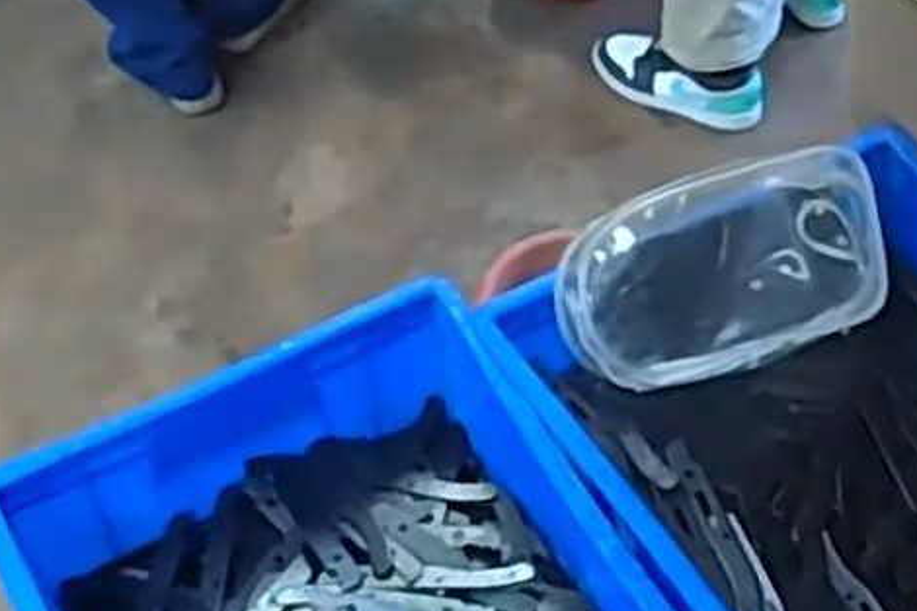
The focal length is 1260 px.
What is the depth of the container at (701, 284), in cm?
76.0
